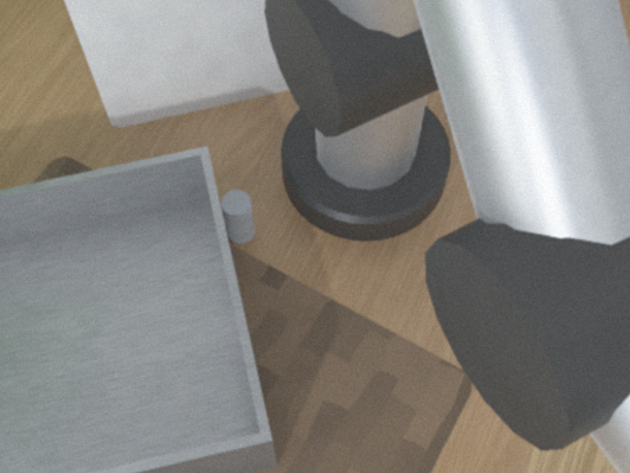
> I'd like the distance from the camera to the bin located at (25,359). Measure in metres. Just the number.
0.563
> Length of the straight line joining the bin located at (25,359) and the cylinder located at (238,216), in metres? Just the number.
0.185
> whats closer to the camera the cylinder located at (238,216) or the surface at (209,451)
surface at (209,451)
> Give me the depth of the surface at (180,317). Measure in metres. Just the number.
0.579
